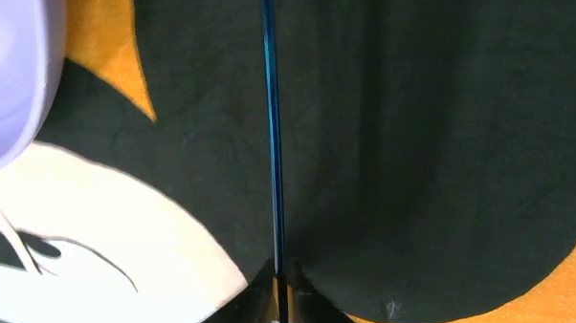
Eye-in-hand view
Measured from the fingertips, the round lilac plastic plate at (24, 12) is 12.1cm away.
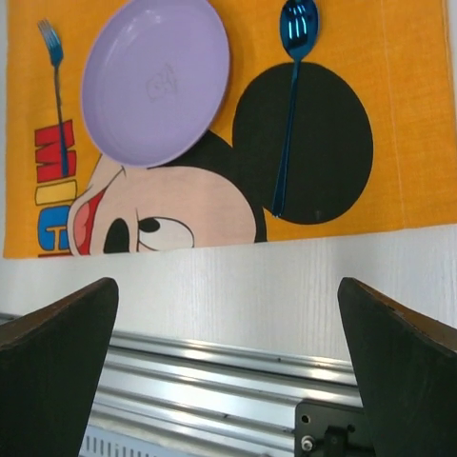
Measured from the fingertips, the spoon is 30.4cm away.
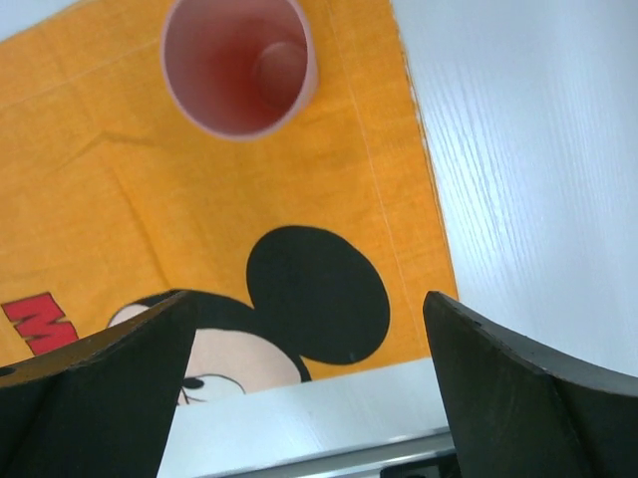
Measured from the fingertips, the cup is 22.6cm away.
